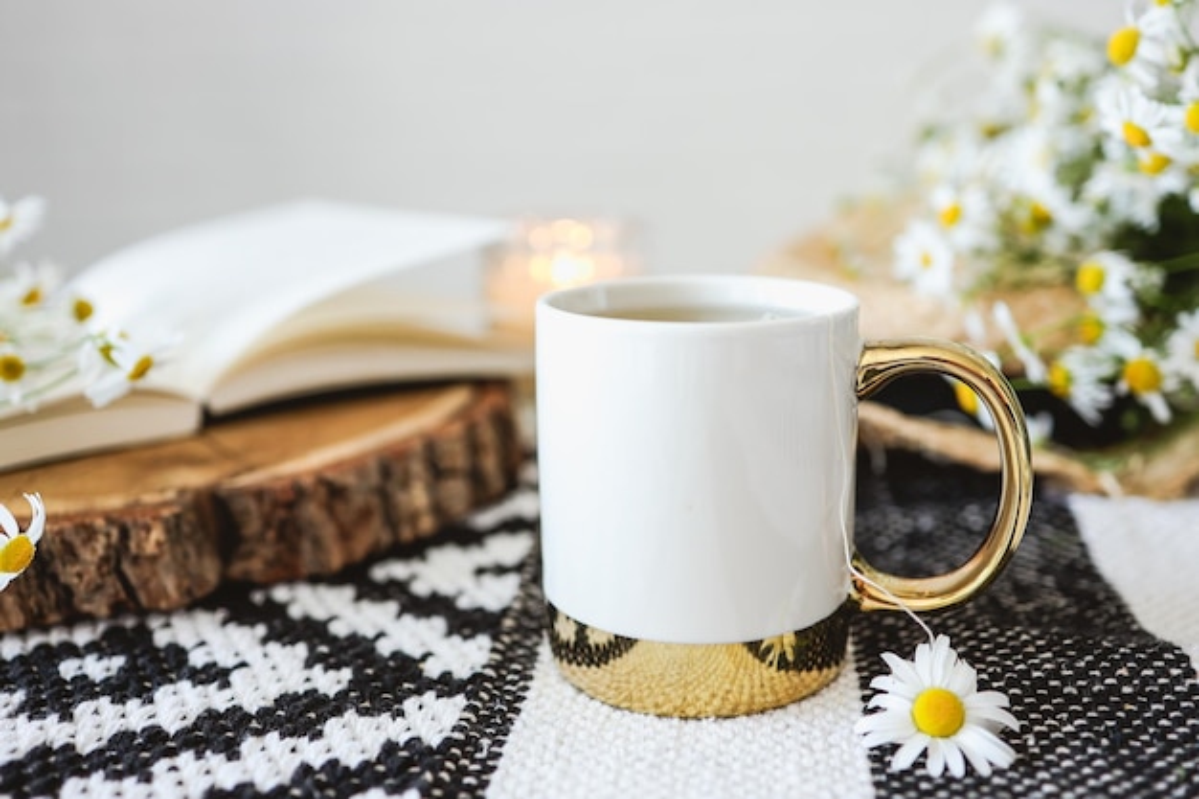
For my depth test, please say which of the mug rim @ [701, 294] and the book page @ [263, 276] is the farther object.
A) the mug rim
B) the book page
B
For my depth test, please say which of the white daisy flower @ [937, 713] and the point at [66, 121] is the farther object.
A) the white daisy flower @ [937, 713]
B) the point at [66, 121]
B
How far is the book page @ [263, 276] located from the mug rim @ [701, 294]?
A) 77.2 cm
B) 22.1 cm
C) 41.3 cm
B
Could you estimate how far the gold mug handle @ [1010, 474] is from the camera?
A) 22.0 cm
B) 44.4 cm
B
